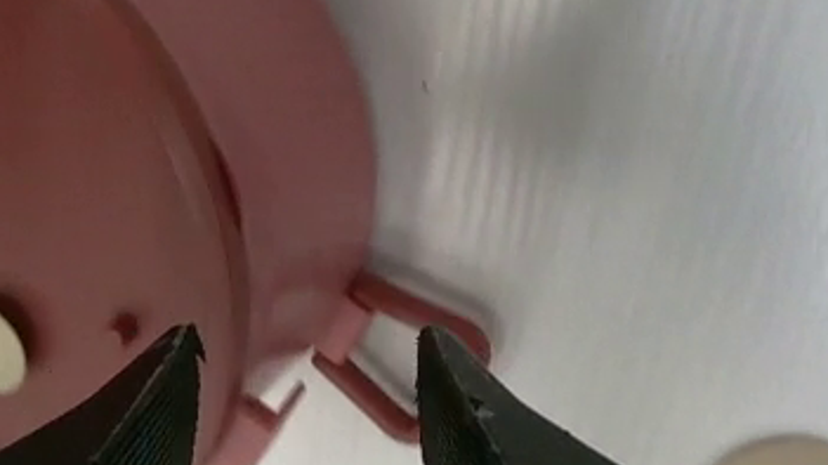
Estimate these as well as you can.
Along the tool's pointing axis, how far past the tip is the red loop handle at (369, 291)? 5.0 cm.
Would you need to slide right to line up with the red loop handle at (369, 291)? Yep.
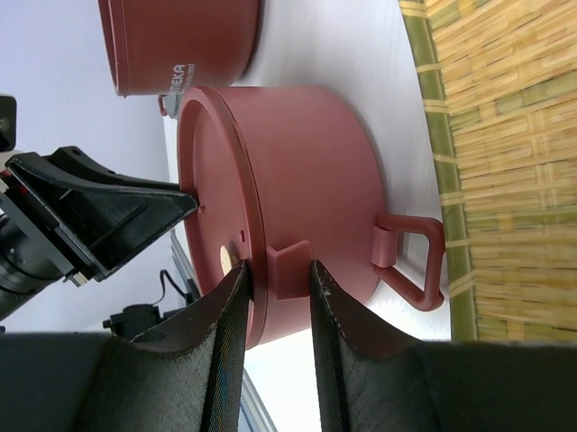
Along the tool's pointing axis, how far past the tip is the lid at (213, 161)? 9.0 cm.
Would you need to slide right to line up with the lid at (213, 161)? Nope.
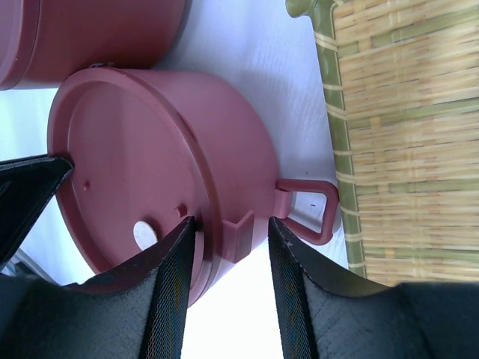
Along the tool's pointing axis, how far past the tip is the red handle at (323, 187)? 2.2 cm.
Would you need to slide right to line up with the lid at (19, 14)? Nope.
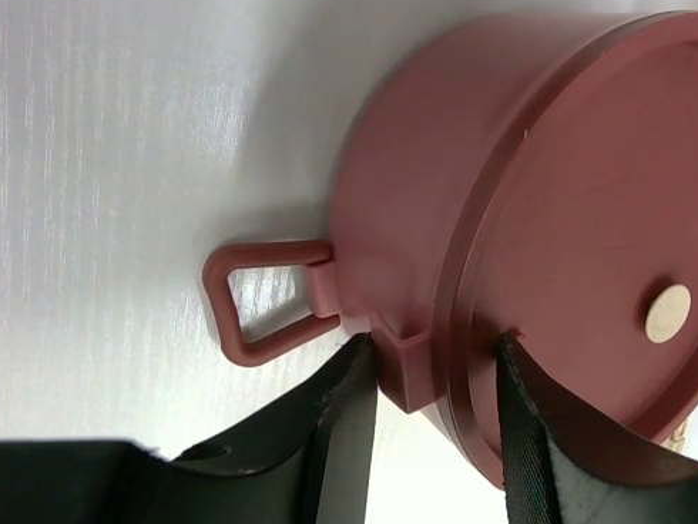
Along the tool's pointing axis, how far past the tip is the red handle at (272, 254)? 2.4 cm.
Would you need to slide right to line up with the red handle at (272, 254)? Nope.
